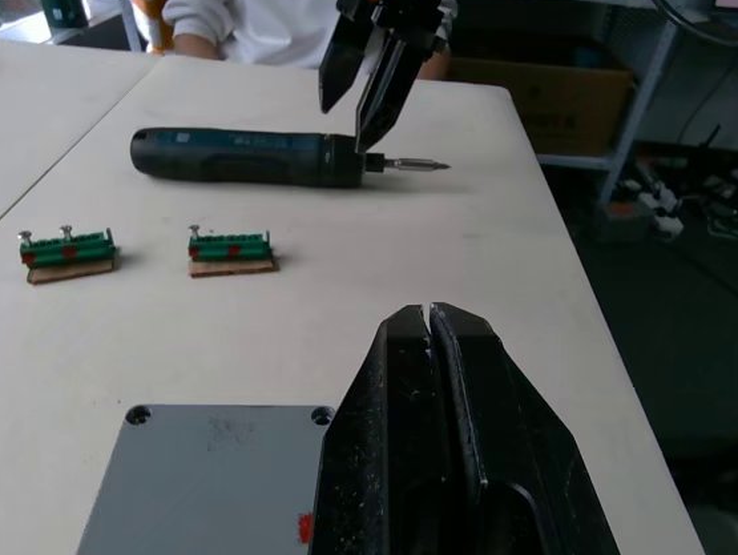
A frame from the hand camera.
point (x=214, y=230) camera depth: 14 inches.
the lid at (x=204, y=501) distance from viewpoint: 6 inches.
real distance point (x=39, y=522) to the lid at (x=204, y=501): 4 inches.
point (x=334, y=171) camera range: 15 inches.
